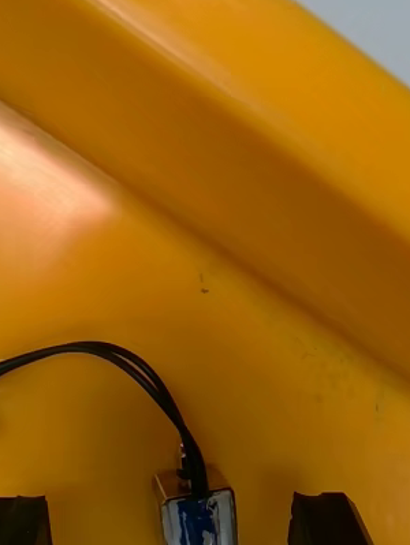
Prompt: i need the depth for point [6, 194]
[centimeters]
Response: 11.8

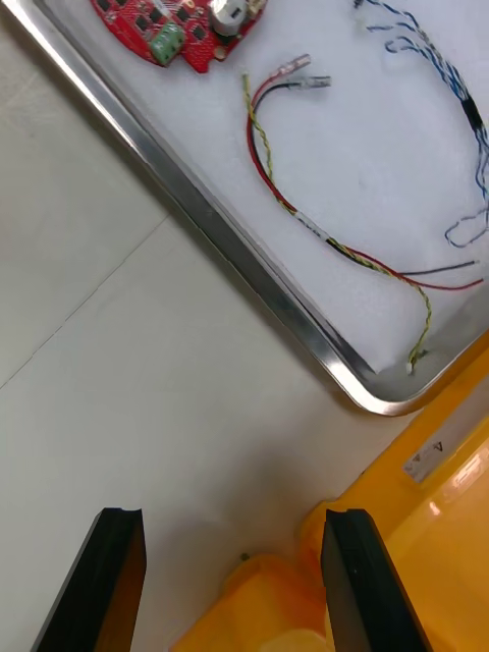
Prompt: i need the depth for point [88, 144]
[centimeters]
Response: 20.8

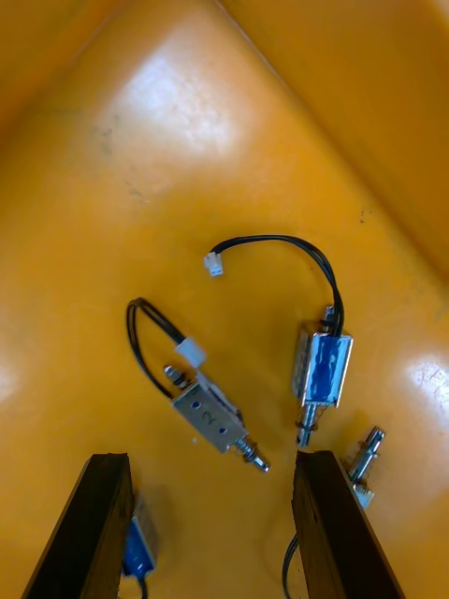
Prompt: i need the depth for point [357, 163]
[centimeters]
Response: 12.8

